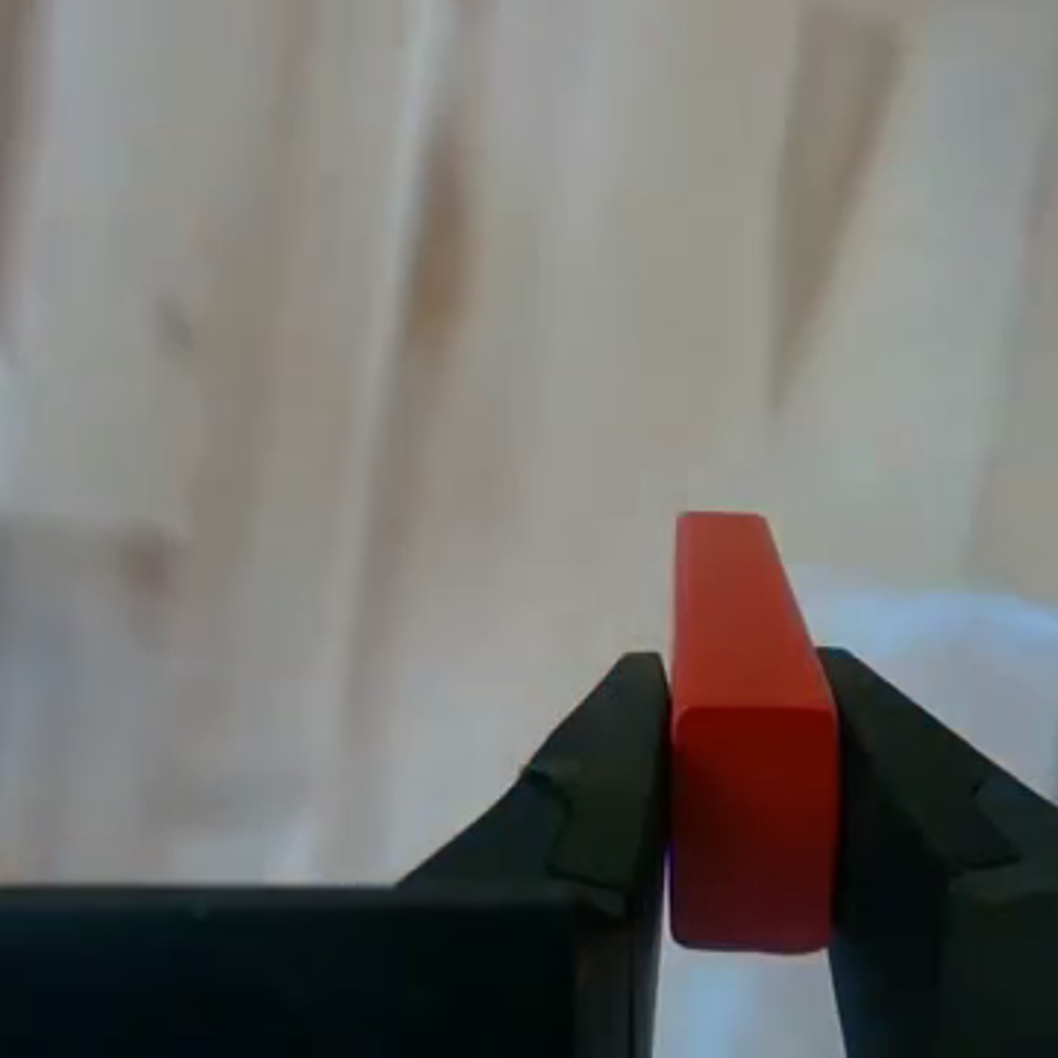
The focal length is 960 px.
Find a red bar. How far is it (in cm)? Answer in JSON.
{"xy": [753, 709], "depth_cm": 8.0}
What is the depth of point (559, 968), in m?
0.035
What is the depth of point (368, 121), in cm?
23.5
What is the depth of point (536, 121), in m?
0.245
